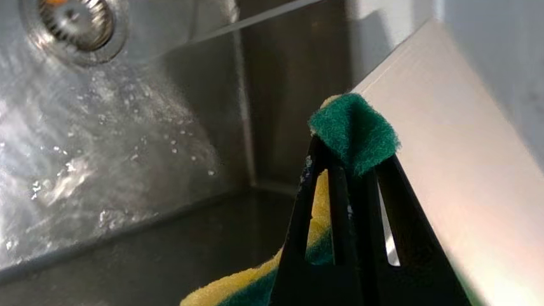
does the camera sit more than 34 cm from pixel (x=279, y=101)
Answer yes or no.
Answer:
yes
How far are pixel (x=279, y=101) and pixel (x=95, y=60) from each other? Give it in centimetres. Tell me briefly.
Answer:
I get 24.9 cm.
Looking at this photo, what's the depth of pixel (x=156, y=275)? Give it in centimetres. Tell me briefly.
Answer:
Roughly 43.5 cm.
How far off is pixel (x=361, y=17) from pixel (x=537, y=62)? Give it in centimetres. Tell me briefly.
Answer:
Estimated: 26.1 cm.
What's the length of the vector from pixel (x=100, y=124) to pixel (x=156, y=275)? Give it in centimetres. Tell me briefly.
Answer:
The distance is about 19.8 cm.
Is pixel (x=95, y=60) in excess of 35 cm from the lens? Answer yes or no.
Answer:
yes
